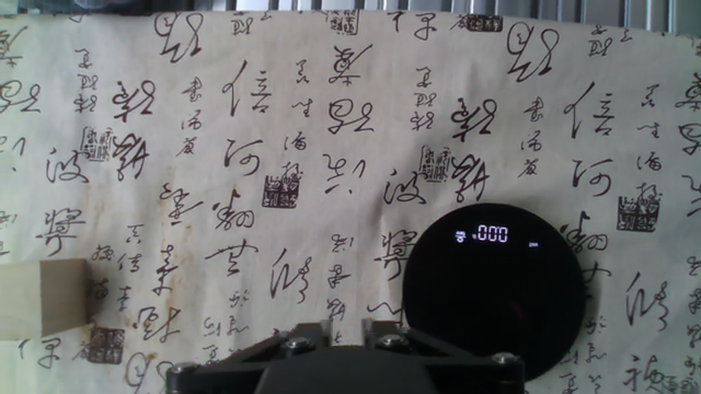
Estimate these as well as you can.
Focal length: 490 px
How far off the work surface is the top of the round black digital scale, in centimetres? 1.9 centimeters.
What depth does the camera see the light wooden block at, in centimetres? 38.4 centimeters.
